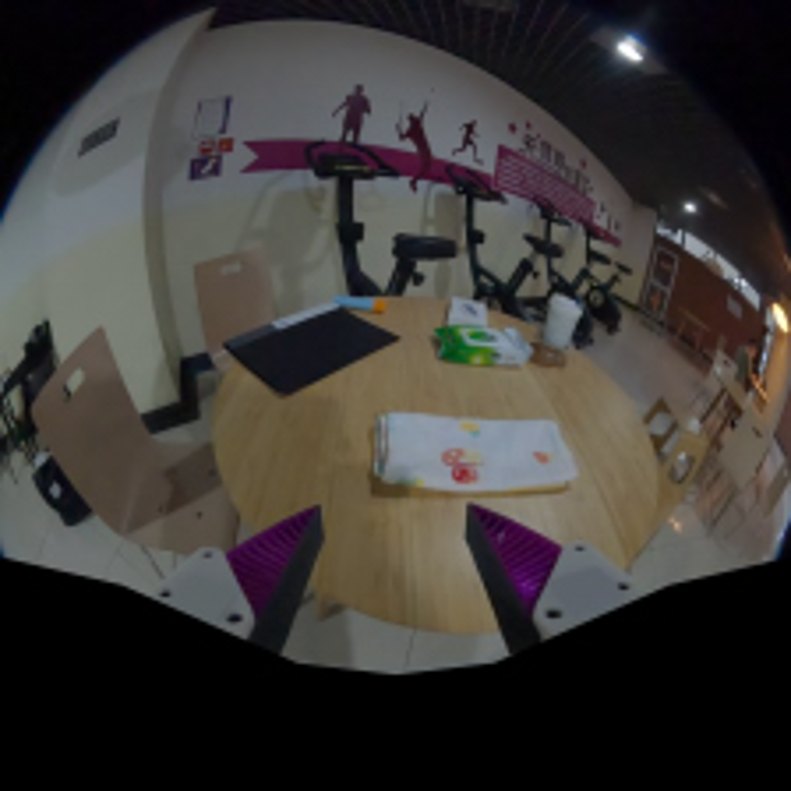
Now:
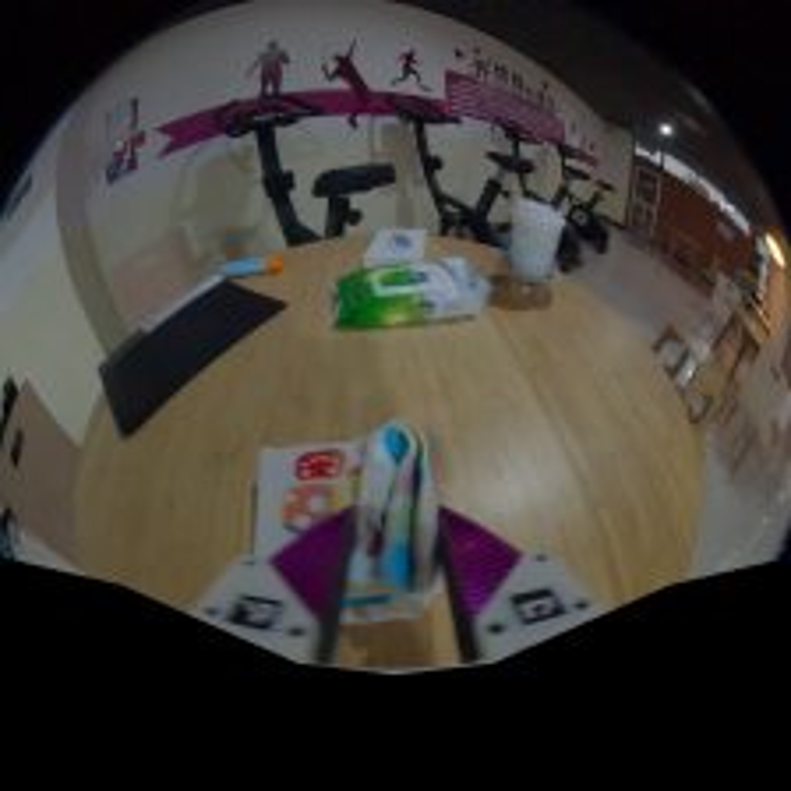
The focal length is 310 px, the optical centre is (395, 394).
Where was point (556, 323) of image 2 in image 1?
[568, 377]
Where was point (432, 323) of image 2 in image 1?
[497, 366]
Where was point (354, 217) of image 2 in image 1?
[418, 279]
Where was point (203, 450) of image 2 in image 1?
[367, 410]
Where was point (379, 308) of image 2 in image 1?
[469, 353]
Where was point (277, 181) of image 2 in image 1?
[349, 230]
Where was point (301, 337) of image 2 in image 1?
[418, 360]
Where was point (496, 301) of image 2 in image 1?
[533, 360]
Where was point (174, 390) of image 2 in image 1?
[327, 373]
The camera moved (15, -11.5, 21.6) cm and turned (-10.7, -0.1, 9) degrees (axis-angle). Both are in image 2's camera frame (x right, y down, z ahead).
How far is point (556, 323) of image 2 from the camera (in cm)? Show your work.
Same point in image 1: (568, 377)
Lens distortion: too large to triangulate
Depth ≈ 41.2 cm
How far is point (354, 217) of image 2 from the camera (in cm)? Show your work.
Same point in image 1: (418, 279)
Lens distortion: too large to triangulate
Depth ≈ 96.7 cm
